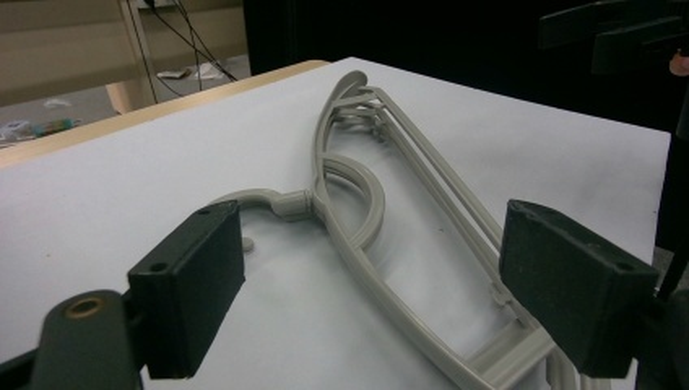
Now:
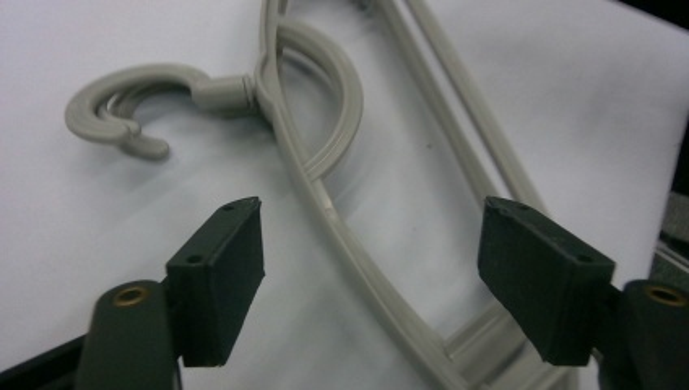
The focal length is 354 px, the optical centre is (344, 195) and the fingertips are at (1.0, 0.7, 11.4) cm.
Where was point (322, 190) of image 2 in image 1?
[363, 255]
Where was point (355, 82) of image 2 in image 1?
[378, 186]
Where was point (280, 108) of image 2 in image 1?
[329, 206]
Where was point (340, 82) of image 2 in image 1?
[368, 188]
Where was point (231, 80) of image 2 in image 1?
[296, 193]
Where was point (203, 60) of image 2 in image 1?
[275, 186]
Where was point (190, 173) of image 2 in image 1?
[269, 259]
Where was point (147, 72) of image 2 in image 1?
[239, 194]
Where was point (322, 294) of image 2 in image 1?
[367, 336]
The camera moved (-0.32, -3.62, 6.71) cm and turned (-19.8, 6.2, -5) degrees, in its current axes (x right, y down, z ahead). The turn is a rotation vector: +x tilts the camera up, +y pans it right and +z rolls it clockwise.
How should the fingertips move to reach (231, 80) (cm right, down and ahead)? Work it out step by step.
In image 1: (296, 193)
Lens distortion: small
Without the rotation = (296, 193) rotated by (19.8, -6.2, 5) degrees = (257, 57)
Shift in x = 257 − 231 = 26 px
Pixels from centre = 257 − 344 = -87 px
Depth = (focal length × move right − pixels from centre × move ahead) / shift = (354 × (-0.32) − (-87) × 6.71) / 26 = (-113.28 − (-583.77)) / 26 = 470.49 / 26 = 18.1 cm
Right of the camera = (x − centre x) × depth / focal length = (231 − 344) × 18.1 / 354 = -5.8 cm
Down from the camera = (y − centre y) × depth / focal length = (80 − 195) × 18.1 / 354 = -5.9 cm
Offset = (right, down, depth) − fingertips = (-5.8, -5.9, 18.1) − (1.0, 0.7, 11.4) = (-6.8, -6.6, 6.7) cm
Between the fingers? no
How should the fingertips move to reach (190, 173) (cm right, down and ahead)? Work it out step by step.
In image 1: (269, 259)
Lens distortion: small
Without the rotation = (269, 259) rotated by (19.8, -6.2, 5) degrees = (227, 127)
Shift in y = 127 − 173 = -46 px
Pixels from centre = 127 − 195 = -68 px
Depth = (focal length × move down − pixels from centre × move ahead) / shift = (354 × (-3.62) − (-68) × 6.71) / (-46) = (-1281.48 − (-456.28)) / (-46) = -825.2 / (-46) = 17.9 cm
Right of the camera = (x − centre x) × depth / focal length = (190 − 344) × 17.9 / 354 = -7.8 cm
Down from the camera = (y − centre y) × depth / focal length = (173 − 195) × 17.9 / 354 = -1.1 cm
Offset = (right, down, depth) − fingertips = (-7.8, -1.1, 17.9) − (1.0, 0.7, 11.4) = (-8.8, -1.8, 6.5) cm
Between the fingers? no
